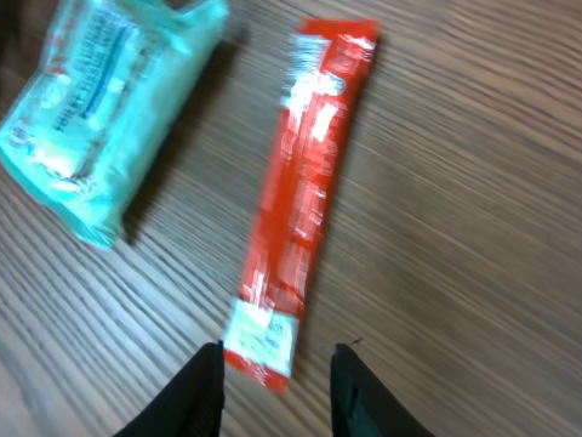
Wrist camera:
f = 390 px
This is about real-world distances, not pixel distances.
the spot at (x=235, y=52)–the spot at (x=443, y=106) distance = 9.5 cm
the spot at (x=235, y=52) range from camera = 18.2 cm
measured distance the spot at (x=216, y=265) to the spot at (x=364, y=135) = 8.8 cm
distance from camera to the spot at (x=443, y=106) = 15.4 cm
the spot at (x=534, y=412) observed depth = 14.2 cm
